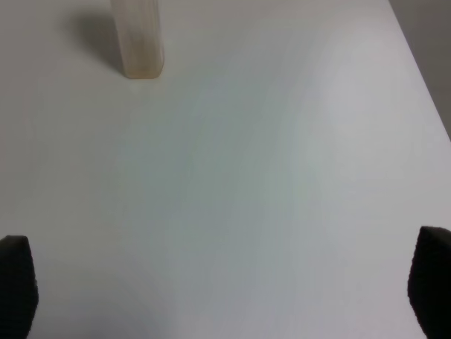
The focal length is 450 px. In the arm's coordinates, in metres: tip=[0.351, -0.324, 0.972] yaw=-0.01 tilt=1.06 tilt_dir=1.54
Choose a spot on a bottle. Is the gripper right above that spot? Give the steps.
Bottle: pixel (135, 26)
Going straight down, the gripper lands: below the picture
Error right in the picture ≈ -0.071 m
Error up in the picture ≈ 0.329 m
Picture right, in the arm's axes = (cos(yaw), sin(yaw)) = (cos(-0.01), sin(-0.01)) = (1.000, -0.010)
Picture up, in the arm's axes = (-sin(yaw), cos(yaw)) = (0.010, 1.000)
Move = error right × picture right + error up × picture up = -0.071 × (1.000, -0.010) + 0.329 × (0.010, 1.000) = (-0.068, 0.330) m
Goal = tip + move = (0.351, -0.324) + (-0.068, 0.330) = (0.283, 0.006) m
Length of the move = √((-0.068)² + 0.330²) = 0.337 m
Lined up (within 0.02 m)? 0.337 ≥ 0.02, so no
